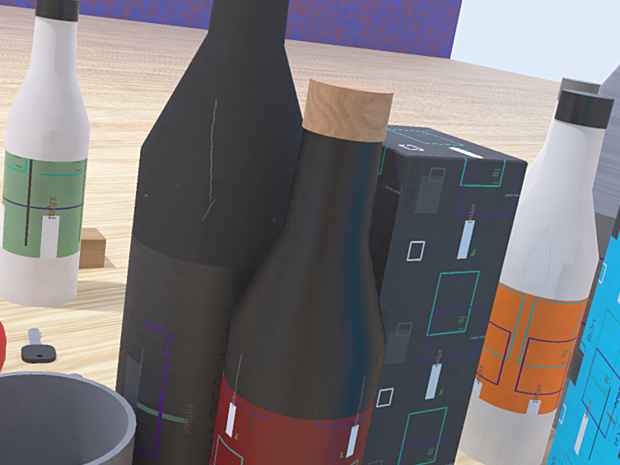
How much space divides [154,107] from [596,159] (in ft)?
4.124

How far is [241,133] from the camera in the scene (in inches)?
12.29

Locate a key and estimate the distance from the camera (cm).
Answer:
(37, 350), 53.8 cm

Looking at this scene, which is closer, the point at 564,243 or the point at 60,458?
the point at 60,458

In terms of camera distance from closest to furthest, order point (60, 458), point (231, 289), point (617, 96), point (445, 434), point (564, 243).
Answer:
point (231, 289), point (60, 458), point (445, 434), point (564, 243), point (617, 96)

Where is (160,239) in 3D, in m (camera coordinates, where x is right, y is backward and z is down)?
(-0.060, -0.323, 0.003)

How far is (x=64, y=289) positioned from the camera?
2.036 ft

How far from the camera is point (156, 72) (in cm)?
216.2

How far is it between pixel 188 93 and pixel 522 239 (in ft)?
0.769

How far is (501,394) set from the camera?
0.484 m

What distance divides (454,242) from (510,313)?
13.7cm

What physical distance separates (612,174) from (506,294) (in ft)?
0.375

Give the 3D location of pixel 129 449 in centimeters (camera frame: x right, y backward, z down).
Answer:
(-7.2, -32.0, 8.7)

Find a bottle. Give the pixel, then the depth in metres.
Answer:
(310, 310), 0.279 metres

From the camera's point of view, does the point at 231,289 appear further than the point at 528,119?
No

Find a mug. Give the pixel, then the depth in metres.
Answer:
(53, 430), 0.365 metres

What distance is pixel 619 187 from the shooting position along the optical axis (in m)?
0.511

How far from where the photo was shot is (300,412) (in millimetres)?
284

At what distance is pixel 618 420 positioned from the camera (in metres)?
0.259

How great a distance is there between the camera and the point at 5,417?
35.6 cm
